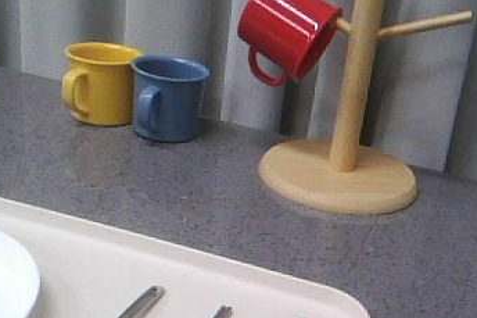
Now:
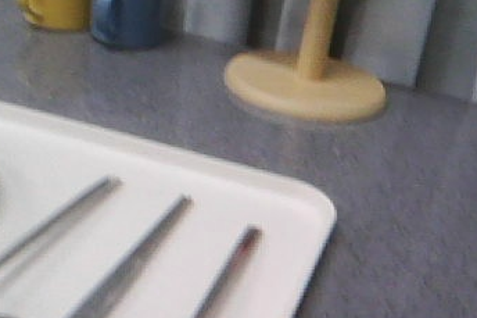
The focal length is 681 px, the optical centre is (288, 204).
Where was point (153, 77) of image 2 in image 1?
[192, 171]
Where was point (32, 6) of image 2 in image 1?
[78, 104]
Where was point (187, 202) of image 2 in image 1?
[228, 313]
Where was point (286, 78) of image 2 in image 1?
[319, 170]
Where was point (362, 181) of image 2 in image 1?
[396, 281]
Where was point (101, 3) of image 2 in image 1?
[143, 101]
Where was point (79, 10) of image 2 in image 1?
[122, 105]
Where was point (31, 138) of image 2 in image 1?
[79, 246]
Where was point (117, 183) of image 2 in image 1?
[161, 294]
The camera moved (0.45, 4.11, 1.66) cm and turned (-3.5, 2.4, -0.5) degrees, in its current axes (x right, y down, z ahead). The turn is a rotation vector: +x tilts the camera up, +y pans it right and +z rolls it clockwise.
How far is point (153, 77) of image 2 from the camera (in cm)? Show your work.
Match in image 1: (192, 171)
Lens distortion: small
Without the rotation = (192, 171) rotated by (3.5, -2.4, 0.5) degrees = (163, 128)
Disparity in y = 128 - 77 = 51 px
Pixels from centre = 128 - 204 = -76 px
Depth = (focal length × move down - pixels from centre × move ahead) / disparity = (681 × 4.11 - (-76) × 1.66) / 51 = (2798.91 - (-126.16)) / 51 = 2925.07 / 51 = 57.4 cm
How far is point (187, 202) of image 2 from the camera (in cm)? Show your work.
Match in image 1: (228, 313)
Lens distortion: small
Without the rotation = (228, 313) rotated by (3.5, -2.4, 0.5) degrees = (199, 270)
Disparity in y = 270 - 202 = 68 px
Pixels from centre = 270 - 204 = 66 px
Depth = (focal length × move down - pixels from centre × move ahead) / disparity = (681 × 4.11 - 66 × 1.66) / 68 = (2798.91 - 109.56) / 68 = 2689.35 / 68 = 39.5 cm
